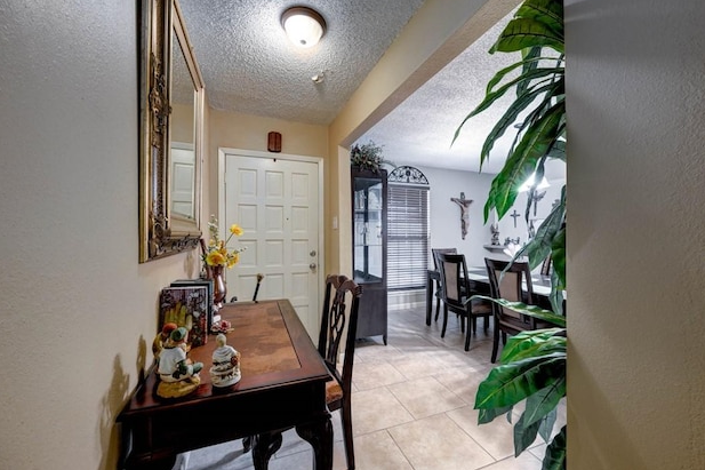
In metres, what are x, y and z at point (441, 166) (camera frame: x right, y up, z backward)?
(1.53, 1.18, -4.89)

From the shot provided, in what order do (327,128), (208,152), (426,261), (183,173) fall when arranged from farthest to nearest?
(426,261) > (327,128) > (208,152) > (183,173)

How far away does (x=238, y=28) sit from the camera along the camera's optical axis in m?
1.62

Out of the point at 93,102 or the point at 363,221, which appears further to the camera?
the point at 363,221

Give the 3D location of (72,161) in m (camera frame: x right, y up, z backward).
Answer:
(-0.56, 0.15, -0.57)

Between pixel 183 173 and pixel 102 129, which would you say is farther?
pixel 183 173

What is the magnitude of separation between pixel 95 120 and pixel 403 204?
14.3ft

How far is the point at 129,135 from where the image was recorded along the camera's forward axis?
0.84 meters

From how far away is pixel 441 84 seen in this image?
7.57 ft

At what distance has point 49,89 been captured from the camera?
1.65 feet

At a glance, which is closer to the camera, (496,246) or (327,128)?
(327,128)

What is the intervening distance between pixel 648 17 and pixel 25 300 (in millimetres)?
1211

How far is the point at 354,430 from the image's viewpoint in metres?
1.83

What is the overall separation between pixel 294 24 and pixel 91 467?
190 cm

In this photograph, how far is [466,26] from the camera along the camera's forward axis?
121 centimetres

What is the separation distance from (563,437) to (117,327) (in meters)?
1.23

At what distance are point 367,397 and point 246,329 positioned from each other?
4.10 feet

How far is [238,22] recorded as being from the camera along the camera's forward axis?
1.58m

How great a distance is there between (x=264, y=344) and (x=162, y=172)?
80 cm

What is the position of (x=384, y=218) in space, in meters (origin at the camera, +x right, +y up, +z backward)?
(0.37, 0.19, -3.33)

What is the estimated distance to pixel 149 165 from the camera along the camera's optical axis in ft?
3.07

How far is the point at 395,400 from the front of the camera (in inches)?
84.0

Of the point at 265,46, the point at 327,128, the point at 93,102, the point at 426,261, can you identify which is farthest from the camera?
the point at 426,261
